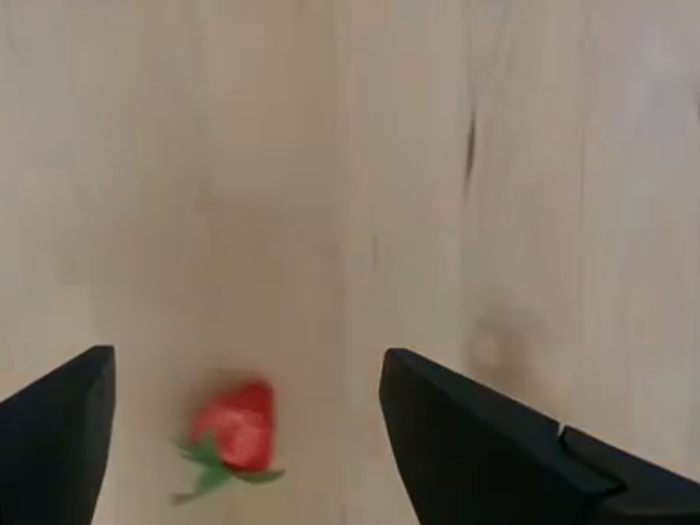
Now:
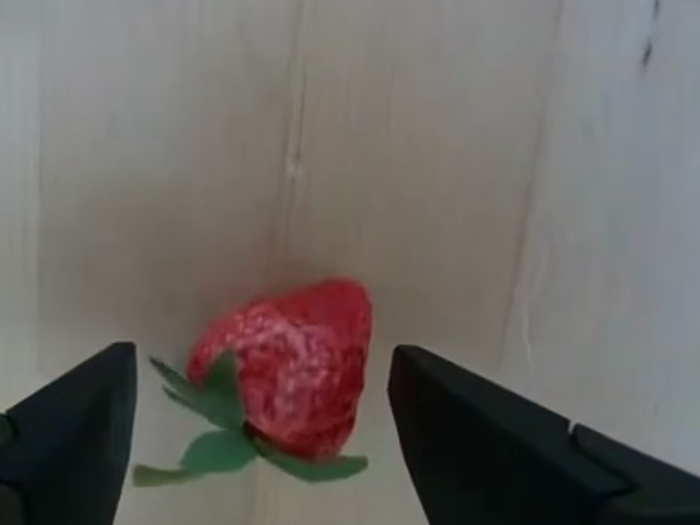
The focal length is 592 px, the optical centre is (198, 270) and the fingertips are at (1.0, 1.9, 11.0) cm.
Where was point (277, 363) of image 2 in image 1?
[233, 431]
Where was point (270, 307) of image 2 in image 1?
[225, 405]
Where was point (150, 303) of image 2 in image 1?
[163, 409]
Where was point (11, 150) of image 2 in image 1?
[80, 338]
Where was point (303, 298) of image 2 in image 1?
[240, 397]
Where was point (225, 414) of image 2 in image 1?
[212, 459]
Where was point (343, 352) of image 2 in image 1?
[265, 422]
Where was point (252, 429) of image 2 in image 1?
[224, 463]
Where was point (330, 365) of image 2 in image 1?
[260, 428]
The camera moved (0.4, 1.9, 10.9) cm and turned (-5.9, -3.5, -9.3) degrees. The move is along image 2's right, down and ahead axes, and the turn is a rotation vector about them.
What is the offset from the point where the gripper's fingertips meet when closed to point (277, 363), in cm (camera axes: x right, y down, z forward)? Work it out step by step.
Match in image 1: (233, 431)
Lens distortion: small
With the camera's turn undone = (233, 431) rotated by (5.9, 3.5, 9.3) degrees = (247, 374)
Shift in x = 247 - 277 = -30 px
Pixels from centre = 247 - 198 = 49 px
Depth = (focal length * move right - pixels from centre * move ahead) / shift = (592 * 0.4 - 49 * 10.9) / (-30) = (236.8 - 534.1) / (-30) = -297.3 / (-30) = 9.9 cm
Right of the camera = (x - centre x) * depth / focal length = (277 - 198) * 9.9 / 592 = 1.3 cm
Down from the camera = (y - centre y) * depth / focal length = (363 - 270) * 9.9 / 592 = 1.6 cm
Offset = (right, down, depth) - fingertips = (1.3, 1.6, 9.9) - (1.0, 1.9, 11.0) = (0.3, -0.3, -1.1) cm
Is that point where the fingertips would close? yes
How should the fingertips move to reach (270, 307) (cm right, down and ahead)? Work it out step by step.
Match in image 1: (225, 405)
Lens distortion: too large to triangulate
Estimated depth: about 9.6 cm
Right of the camera = (x - centre x) * depth / focal length = (270 - 198) * 9.6 / 592 = 1.2 cm
Down from the camera = (y - centre y) * depth / focal length = (307 - 270) * 9.6 / 592 = 0.6 cm
Offset = (right, down, depth) - fingertips = (1.2, 0.6, 9.6) - (1.0, 1.9, 11.0) = (0.2, -1.3, -1.4) cm
Is that point where the fingertips would close? maybe
